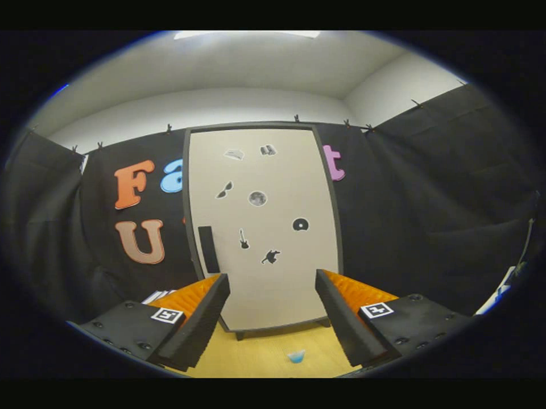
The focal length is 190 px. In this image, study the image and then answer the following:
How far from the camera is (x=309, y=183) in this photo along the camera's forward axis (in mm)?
474

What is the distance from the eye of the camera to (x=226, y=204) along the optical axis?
1.394 ft

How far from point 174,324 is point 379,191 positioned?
3.988 ft

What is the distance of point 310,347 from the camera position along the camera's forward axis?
454 mm

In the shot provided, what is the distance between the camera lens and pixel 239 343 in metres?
0.49

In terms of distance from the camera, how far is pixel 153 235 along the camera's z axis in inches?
30.98

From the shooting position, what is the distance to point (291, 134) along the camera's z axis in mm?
493

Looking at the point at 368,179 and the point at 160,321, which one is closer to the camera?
the point at 160,321

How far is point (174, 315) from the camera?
0.07 m

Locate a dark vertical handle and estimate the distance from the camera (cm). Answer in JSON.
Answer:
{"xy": [209, 249], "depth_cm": 38.1}

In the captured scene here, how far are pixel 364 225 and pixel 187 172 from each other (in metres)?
0.99

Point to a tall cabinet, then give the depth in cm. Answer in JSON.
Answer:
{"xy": [265, 227], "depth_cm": 43.8}

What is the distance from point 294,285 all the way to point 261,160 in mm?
378

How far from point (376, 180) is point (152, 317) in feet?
4.11

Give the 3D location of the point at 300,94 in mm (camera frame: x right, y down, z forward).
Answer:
(387, -1756, 2139)

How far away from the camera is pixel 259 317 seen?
0.42 meters

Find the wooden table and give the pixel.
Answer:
(265, 355)

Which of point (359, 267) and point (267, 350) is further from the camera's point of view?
point (359, 267)

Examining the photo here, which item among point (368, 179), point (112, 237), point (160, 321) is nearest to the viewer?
point (160, 321)

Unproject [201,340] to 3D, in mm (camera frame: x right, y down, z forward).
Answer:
(-37, 82, 67)
